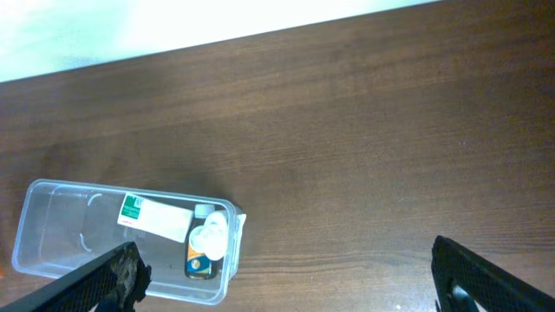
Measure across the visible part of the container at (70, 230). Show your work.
Physical size ≈ 33.0 cm
Opposite edges: (19, 223), (238, 255)
Apparent size = √((238 − 19)² + (255 − 223)²) = 221 px
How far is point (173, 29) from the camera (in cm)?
49.1
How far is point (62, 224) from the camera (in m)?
0.486
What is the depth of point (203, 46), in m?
0.534
